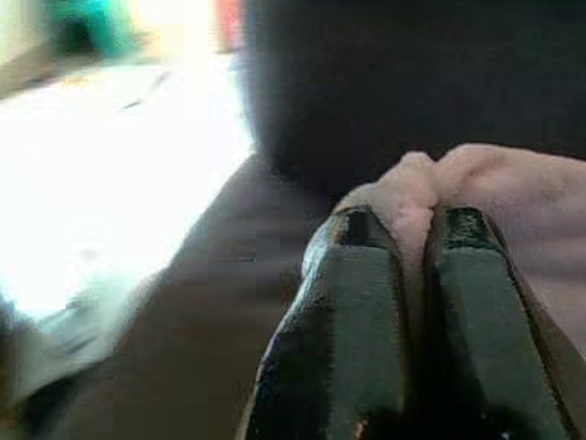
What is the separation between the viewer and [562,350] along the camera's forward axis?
0.06 metres

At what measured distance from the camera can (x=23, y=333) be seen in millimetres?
929

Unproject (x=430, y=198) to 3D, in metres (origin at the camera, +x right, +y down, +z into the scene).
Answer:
(0.022, -0.004, 0.097)

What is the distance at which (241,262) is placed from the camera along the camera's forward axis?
0.44 meters

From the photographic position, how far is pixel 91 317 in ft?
2.88

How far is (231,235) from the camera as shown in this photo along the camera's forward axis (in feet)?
1.56

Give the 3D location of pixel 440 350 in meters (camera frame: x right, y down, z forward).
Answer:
(0.016, 0.014, 0.064)

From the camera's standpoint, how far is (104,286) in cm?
92.0

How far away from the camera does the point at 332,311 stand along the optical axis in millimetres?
64

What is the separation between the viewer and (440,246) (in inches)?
2.99

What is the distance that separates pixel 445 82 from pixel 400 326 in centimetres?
42.5

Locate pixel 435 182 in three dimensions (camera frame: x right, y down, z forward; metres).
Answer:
(0.025, -0.007, 0.102)

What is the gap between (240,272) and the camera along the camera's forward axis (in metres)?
0.43
